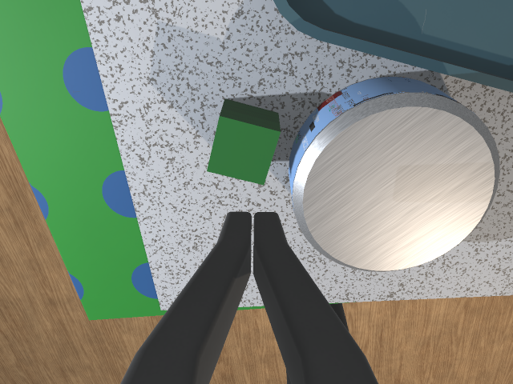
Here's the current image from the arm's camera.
- How much more forward travel do the fingers need to be level with the can? Measure in cm. Digits only.
= 3.1
- Is the can positioned to the left or right of the gripper in this frame?
= right
- What is the distance that the fingertips are from the block? Measure in cm. Digits only.
= 4.4
